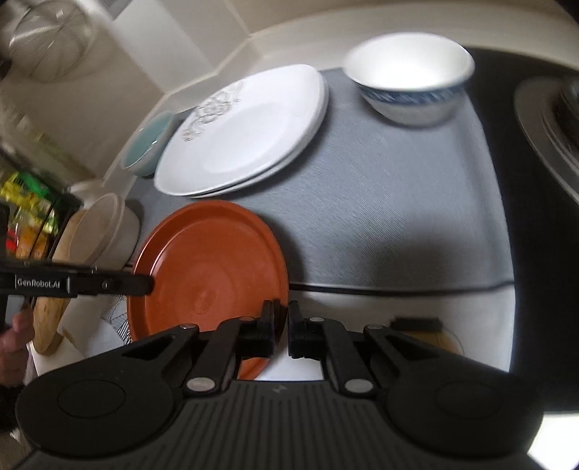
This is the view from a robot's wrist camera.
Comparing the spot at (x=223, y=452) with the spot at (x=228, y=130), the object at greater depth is the spot at (x=228, y=130).
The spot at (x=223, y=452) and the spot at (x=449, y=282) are 15.3 centimetres apart.
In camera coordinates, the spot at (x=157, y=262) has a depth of 20.3 centimetres.
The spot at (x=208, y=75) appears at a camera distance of 38.6 centimetres.
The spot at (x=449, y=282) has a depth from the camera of 13.8 centimetres.
